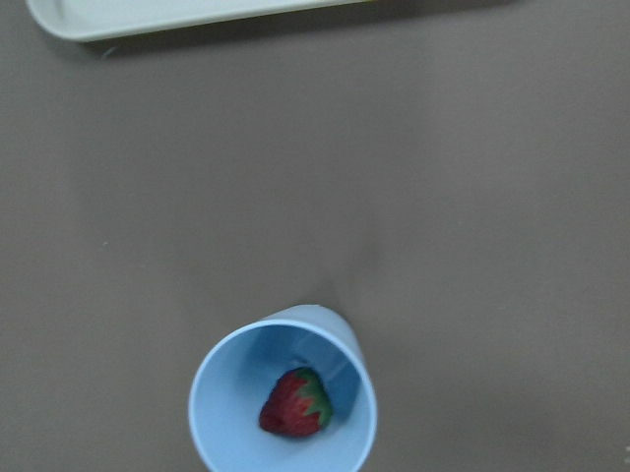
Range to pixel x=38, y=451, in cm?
Around 30.6 centimetres.
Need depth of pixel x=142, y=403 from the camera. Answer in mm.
Approximately 296 millimetres.
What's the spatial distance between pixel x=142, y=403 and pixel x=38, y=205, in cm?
About 14.3 centimetres, straight-line.
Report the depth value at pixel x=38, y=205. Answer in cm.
I'd estimate 28.7 centimetres.
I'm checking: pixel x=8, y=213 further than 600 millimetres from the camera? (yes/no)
No
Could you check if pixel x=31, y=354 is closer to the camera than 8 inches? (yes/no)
No
